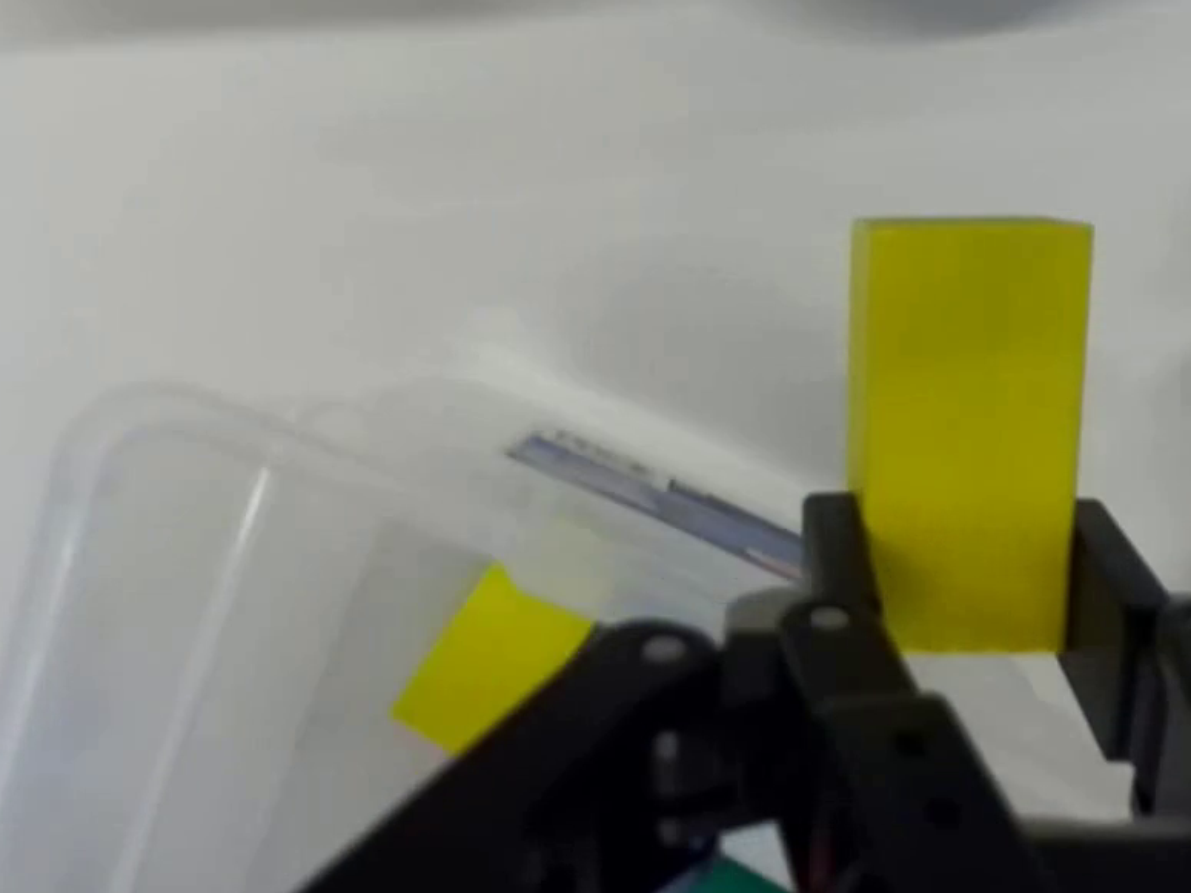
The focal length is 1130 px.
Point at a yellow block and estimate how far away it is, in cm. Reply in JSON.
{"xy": [973, 286], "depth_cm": 14.6}
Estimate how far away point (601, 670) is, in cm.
11.6
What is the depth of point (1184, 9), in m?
0.243
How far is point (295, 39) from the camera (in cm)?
26.1
